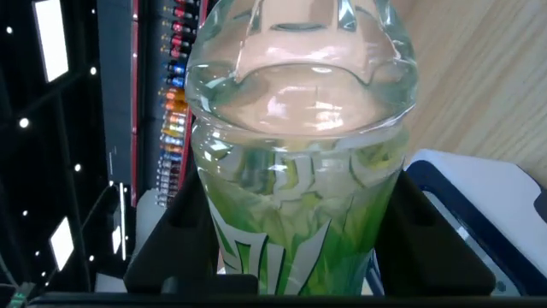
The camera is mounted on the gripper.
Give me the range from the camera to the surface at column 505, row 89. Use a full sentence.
The surface at column 505, row 89 has a depth from the camera of 19.2 centimeters.
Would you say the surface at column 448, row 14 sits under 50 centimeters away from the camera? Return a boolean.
True
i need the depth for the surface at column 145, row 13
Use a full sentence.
In this image, the depth of the surface at column 145, row 13 is roughly 158.8 centimeters.
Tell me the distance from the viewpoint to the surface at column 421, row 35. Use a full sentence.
The range from the camera to the surface at column 421, row 35 is 28.9 centimeters.
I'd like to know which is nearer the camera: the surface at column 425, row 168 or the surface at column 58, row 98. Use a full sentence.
Of the two, the surface at column 425, row 168 and the surface at column 58, row 98, the one nearest the camera is the surface at column 425, row 168.
